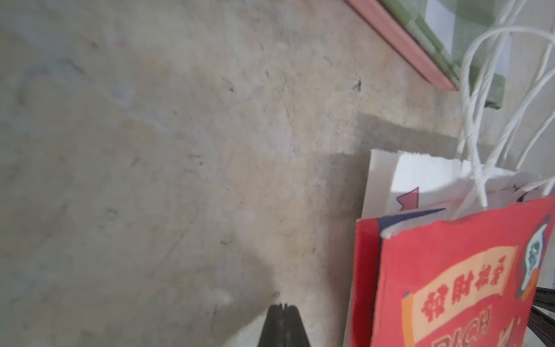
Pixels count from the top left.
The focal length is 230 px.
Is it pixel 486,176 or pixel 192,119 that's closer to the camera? Pixel 192,119.
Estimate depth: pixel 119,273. 6.8 cm.
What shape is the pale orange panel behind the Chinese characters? A curved banner
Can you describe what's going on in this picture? A mottled grey-beige surface fills most of the view, with a bright red printed bag and white cord handles on the right. Part of a green and pink item shows at the top right, and the dark tips of a gripper poke in at the bottom.
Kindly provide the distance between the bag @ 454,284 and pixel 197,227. 11.5 cm.
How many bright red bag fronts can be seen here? One
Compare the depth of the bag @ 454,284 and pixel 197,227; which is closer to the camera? Pixel 197,227.
